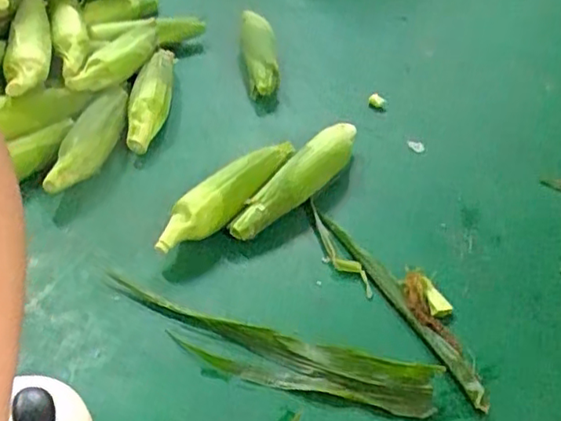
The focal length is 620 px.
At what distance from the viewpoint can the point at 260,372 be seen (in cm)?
60.8

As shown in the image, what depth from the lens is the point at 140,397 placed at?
0.58 meters

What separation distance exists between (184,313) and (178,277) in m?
0.06

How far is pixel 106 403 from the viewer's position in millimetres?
576

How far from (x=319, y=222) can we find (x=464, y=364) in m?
0.25

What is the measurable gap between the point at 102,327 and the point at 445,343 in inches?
13.68

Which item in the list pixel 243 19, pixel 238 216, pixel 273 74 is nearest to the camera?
pixel 238 216

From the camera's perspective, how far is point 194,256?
720mm

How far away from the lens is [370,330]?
63.7 cm

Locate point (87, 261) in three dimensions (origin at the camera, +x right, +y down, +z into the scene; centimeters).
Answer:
(-21.5, 5.7, 69.8)

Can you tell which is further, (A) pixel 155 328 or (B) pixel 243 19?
(B) pixel 243 19

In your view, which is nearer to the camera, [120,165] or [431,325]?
[431,325]

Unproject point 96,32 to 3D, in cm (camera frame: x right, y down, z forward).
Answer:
(-30.4, -29.5, 103.8)

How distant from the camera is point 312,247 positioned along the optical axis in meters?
0.75

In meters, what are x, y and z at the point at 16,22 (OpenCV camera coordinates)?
(-0.383, -0.272, 0.908)

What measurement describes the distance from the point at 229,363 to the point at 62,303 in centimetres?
20.0

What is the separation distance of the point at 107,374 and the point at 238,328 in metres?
0.13

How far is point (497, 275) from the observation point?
0.73 meters

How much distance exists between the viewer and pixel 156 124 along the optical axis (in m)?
0.87

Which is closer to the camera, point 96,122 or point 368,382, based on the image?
point 368,382

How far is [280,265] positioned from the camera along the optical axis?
0.73 m

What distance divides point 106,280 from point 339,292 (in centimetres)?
25.4

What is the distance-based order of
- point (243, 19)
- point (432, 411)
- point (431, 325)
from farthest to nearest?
point (243, 19)
point (431, 325)
point (432, 411)
